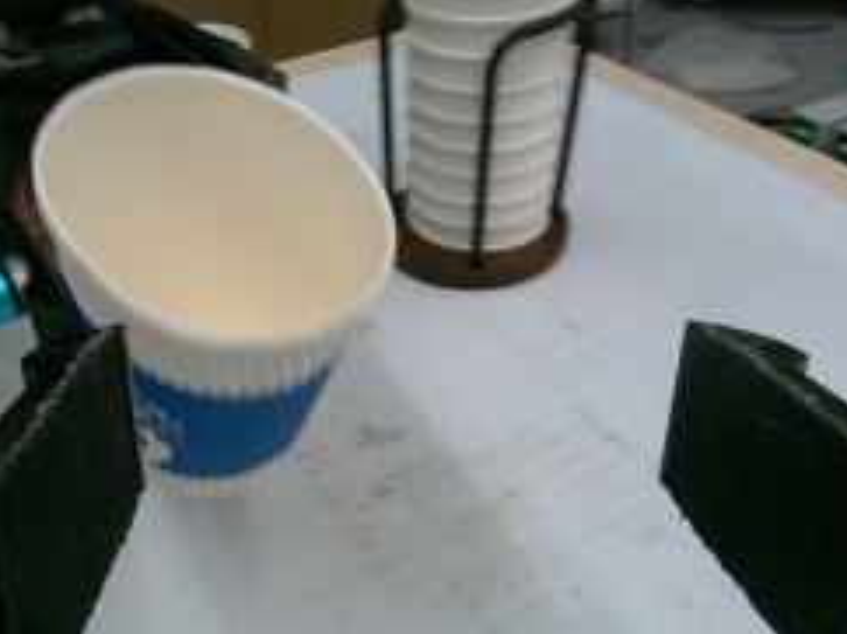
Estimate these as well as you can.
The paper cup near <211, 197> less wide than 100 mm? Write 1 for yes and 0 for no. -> 1
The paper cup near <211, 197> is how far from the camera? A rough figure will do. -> 0.18 m or so.
